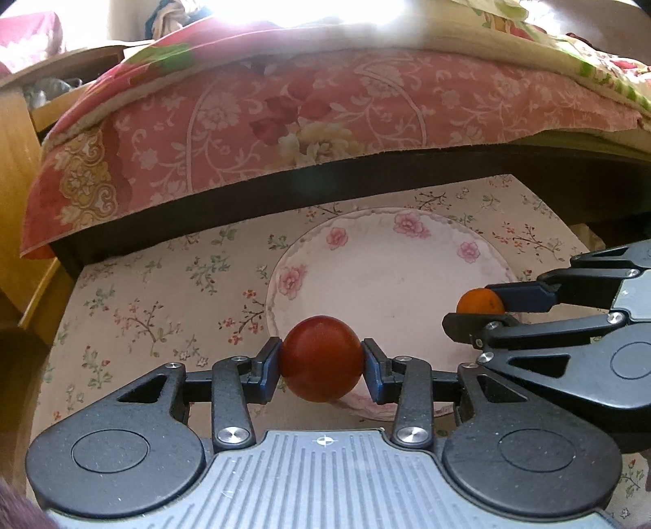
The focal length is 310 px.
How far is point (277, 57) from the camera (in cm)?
23.5
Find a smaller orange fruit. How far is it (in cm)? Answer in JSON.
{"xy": [478, 300], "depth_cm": 16.4}
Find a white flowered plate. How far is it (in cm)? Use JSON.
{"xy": [387, 270], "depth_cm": 24.5}
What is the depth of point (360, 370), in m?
0.132
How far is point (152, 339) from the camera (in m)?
0.223
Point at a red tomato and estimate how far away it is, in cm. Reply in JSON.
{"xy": [322, 355], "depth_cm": 12.7}
